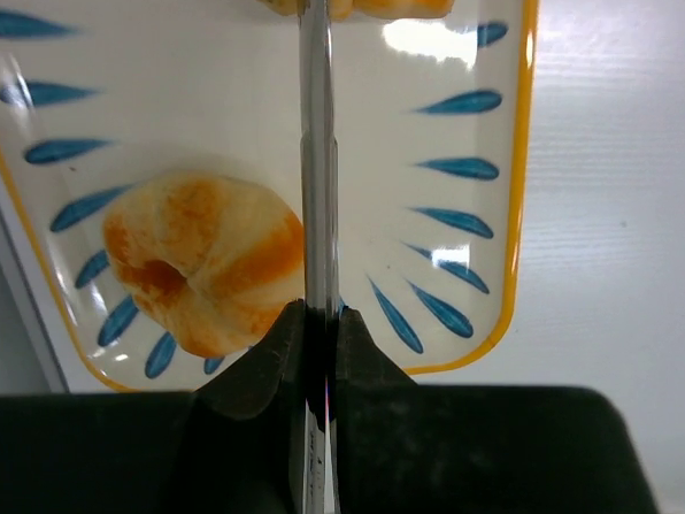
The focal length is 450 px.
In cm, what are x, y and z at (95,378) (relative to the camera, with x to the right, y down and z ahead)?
(-16.5, 8.2, 30.1)

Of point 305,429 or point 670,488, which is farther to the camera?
point 670,488

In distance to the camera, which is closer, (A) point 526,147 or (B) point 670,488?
(A) point 526,147

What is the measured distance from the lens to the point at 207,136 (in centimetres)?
23.8

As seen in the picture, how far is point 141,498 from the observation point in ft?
0.10

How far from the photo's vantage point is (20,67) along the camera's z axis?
0.721 feet

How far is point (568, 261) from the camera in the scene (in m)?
0.28

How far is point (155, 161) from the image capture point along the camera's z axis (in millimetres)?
242

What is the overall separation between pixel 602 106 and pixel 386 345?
0.622ft

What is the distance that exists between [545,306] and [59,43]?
0.31 meters

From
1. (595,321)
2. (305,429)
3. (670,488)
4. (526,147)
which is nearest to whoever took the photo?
(305,429)

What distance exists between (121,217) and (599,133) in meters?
0.26

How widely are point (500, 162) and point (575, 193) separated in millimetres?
52

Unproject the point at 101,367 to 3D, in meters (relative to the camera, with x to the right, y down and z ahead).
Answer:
(-0.159, 0.073, 0.296)

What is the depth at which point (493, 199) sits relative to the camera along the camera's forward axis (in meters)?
0.26

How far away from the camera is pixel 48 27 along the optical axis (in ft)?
0.70

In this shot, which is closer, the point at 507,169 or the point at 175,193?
the point at 175,193

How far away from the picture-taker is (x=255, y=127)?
23.7 cm

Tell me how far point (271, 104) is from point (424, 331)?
0.17 meters

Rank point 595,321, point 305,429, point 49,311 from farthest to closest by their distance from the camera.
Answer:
point 595,321
point 49,311
point 305,429

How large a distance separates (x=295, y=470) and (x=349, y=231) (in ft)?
0.62

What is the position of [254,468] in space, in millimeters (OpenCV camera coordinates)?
(-11, 25, 54)

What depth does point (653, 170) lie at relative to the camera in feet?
0.85
